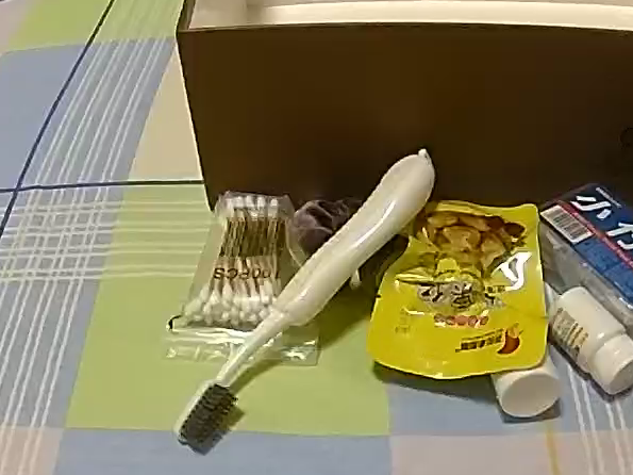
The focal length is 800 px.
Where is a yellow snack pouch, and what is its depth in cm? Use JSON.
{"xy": [459, 293], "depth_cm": 34.8}
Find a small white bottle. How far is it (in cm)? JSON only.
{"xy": [595, 333], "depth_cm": 33.3}
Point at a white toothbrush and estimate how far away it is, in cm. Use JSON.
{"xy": [323, 276], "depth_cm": 35.4}
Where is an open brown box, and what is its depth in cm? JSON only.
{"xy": [505, 88], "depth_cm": 35.3}
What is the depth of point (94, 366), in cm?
37.8
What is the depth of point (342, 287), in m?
0.396
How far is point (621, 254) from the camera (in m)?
0.357
